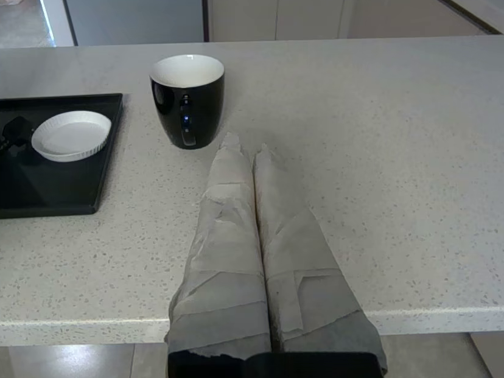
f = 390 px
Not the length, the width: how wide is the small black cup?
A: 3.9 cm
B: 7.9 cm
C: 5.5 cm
B
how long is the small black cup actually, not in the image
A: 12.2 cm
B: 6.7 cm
A
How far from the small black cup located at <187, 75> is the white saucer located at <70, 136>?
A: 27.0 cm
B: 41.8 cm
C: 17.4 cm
C
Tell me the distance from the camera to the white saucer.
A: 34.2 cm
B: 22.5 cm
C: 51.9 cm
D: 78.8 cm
C
